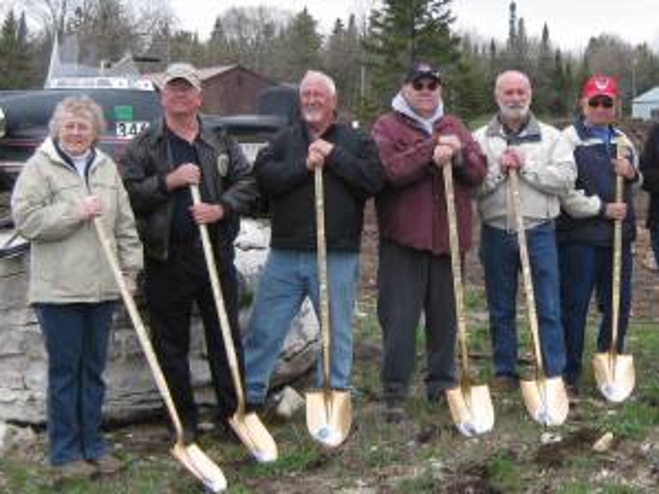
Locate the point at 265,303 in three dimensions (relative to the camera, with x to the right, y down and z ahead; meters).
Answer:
(-0.40, 0.35, 7.93)

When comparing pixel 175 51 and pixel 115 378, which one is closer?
pixel 115 378

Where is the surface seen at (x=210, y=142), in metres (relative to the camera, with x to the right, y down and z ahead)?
(-0.71, -0.63, 7.65)

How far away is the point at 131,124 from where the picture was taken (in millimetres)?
11738

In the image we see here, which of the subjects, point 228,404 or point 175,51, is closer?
point 228,404

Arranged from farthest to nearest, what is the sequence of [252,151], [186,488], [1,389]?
[252,151]
[1,389]
[186,488]

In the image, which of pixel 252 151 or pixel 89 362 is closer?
pixel 89 362

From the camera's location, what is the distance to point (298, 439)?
7759 mm

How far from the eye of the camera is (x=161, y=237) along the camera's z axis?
7.40 m

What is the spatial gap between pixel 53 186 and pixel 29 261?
887 mm

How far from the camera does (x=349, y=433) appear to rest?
767 centimetres

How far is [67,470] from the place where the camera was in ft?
23.9

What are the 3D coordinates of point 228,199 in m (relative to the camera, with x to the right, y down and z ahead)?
(-0.60, -0.28, 7.55)

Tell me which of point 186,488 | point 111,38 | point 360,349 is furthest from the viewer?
point 111,38

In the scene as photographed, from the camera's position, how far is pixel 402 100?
25.7 ft

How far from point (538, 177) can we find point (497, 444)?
1.72 meters

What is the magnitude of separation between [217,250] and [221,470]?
132cm

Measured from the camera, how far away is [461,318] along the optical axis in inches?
307

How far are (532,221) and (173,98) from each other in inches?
94.4

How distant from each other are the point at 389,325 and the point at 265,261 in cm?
116

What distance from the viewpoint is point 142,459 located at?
760 cm

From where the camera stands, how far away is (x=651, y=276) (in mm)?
14084

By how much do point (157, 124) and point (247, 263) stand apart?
1566 mm
